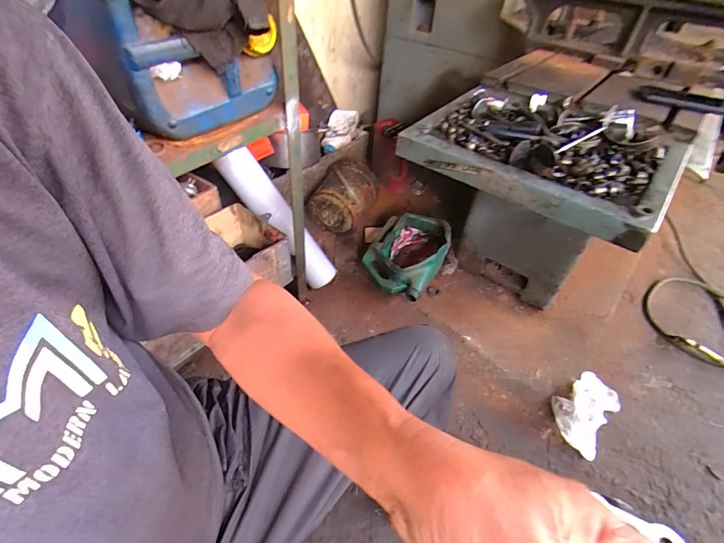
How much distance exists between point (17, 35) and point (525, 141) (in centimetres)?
58.5

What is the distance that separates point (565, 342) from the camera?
1043 mm

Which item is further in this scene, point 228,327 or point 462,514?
point 228,327

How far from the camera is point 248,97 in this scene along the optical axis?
0.653 m

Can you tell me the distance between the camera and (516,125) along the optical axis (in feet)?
2.023

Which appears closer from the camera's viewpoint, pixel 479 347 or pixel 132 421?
pixel 132 421

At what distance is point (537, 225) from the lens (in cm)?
95.5

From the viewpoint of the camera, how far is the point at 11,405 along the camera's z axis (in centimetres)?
17.9

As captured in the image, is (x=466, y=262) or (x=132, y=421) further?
(x=466, y=262)

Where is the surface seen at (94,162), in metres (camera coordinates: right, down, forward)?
(-0.151, -0.061, 0.206)

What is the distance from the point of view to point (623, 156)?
0.574 m

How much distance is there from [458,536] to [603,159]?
616mm

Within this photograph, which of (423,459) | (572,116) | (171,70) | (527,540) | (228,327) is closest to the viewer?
(527,540)

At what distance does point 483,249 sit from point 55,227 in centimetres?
107.7

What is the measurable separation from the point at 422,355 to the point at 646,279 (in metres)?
1.233

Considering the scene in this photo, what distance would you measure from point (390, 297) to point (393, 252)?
16.9 centimetres

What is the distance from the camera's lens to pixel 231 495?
0.375m

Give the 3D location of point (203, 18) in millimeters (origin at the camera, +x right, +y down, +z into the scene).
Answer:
(-219, -351, 505)

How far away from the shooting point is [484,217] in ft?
3.544

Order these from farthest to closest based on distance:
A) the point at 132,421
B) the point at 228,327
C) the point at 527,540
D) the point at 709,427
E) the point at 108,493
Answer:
1. the point at 709,427
2. the point at 228,327
3. the point at 132,421
4. the point at 108,493
5. the point at 527,540

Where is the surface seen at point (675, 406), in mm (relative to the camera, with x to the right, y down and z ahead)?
(851, 366, 990)

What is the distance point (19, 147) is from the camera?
0.571ft

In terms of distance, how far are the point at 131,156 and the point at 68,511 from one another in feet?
0.686
